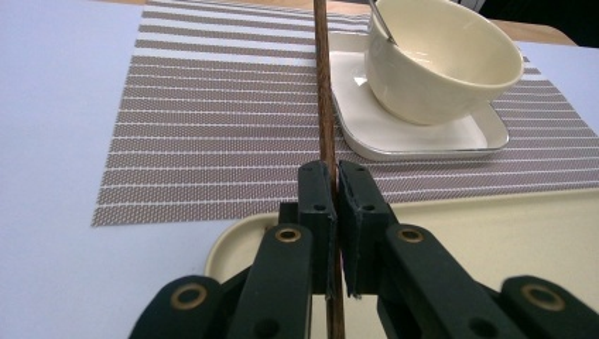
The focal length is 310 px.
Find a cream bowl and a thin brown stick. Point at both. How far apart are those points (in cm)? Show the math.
Cream bowl: pixel (437, 74), depth ≈ 19.5 cm
Thin brown stick: pixel (335, 322), depth ≈ 8.8 cm
Offset in the image plane ≈ 13.1 cm
Depth offset = 19.5 − 8.8 = 10.7 cm
Straight-line distance = √(offset in the image plane² + depth offset²) = √(13.1² + 10.7²) = 16.9 cm
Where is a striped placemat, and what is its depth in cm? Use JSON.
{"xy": [215, 137], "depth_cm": 21.7}
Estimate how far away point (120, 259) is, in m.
0.159
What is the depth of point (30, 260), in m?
0.150
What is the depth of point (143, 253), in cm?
16.2
